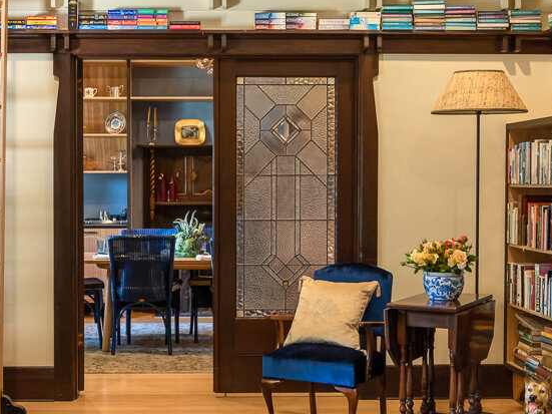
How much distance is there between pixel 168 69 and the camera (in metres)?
9.33

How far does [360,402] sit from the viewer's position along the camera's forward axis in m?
5.57

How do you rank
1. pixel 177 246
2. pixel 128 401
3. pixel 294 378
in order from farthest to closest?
1. pixel 177 246
2. pixel 128 401
3. pixel 294 378

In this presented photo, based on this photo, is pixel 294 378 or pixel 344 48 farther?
pixel 344 48

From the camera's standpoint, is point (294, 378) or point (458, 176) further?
point (458, 176)

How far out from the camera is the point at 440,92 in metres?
5.78

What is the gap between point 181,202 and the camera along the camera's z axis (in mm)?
9344

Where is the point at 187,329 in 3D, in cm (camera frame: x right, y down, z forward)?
(-87, 120, 840)

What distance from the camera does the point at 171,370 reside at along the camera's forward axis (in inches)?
253

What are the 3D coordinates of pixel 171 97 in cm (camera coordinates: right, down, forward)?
(-112, -118, 919)

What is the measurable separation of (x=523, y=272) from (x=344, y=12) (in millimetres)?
2004

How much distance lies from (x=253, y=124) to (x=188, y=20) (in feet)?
2.64

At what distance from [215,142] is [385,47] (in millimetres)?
1257

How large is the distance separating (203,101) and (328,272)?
15.0 ft

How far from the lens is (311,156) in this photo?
578 centimetres

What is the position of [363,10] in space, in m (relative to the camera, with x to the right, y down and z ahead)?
(0.56, -1.27, 5.64)

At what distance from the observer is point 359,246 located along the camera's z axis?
18.7 feet

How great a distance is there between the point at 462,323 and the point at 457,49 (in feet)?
6.99

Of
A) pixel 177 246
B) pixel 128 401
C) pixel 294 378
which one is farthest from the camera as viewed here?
pixel 177 246

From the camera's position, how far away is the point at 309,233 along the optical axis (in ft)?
18.9

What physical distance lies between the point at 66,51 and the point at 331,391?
2.84 meters

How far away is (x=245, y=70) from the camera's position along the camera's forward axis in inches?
224
